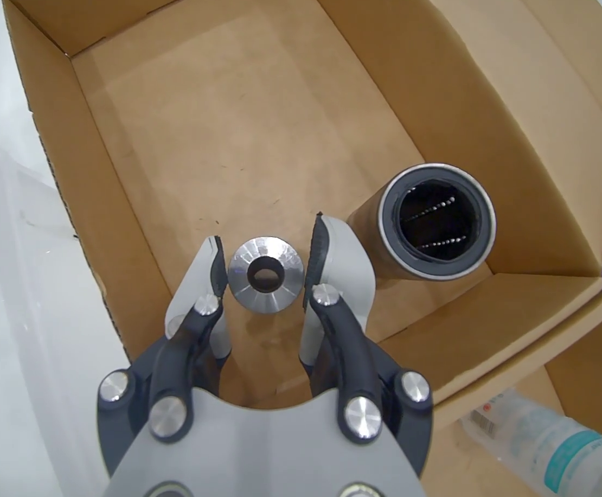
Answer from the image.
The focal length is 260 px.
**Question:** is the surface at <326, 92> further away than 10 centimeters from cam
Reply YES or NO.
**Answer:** YES.

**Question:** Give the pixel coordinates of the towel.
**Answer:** Towel not found.

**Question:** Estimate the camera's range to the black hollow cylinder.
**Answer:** Around 13.9 centimeters.

